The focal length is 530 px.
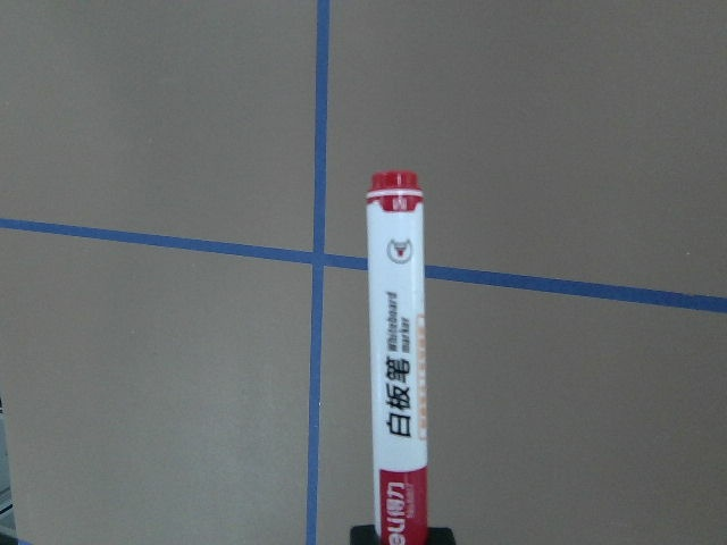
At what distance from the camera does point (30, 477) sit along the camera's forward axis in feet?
2.015

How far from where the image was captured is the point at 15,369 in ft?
1.933

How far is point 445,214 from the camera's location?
39.1 centimetres

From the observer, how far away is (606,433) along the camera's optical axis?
381 mm

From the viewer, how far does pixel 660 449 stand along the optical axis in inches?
14.55

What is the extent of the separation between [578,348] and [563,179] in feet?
0.392

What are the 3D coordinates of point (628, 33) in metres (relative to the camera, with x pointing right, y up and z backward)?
(0.166, 0.151, -0.329)

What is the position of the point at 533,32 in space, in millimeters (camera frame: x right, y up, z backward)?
(112, 160, -348)

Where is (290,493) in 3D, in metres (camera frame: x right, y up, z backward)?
(-0.068, -0.203, -0.489)

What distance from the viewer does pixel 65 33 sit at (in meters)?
0.480

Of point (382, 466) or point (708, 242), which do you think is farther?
point (708, 242)

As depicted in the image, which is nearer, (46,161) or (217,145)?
(217,145)

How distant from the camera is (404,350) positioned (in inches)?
5.26

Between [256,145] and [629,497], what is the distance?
1.291 feet

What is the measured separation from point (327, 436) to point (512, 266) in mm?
220

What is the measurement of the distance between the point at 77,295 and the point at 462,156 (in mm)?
409

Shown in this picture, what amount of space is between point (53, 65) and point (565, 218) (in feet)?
1.556

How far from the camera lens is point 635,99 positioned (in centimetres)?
33.5

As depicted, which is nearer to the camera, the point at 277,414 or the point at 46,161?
the point at 277,414

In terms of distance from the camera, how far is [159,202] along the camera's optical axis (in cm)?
47.9

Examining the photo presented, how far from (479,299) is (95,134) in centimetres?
37.9

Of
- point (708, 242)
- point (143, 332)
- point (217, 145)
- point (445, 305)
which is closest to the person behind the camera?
point (708, 242)

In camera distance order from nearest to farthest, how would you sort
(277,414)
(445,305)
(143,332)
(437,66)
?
1. (437,66)
2. (445,305)
3. (277,414)
4. (143,332)
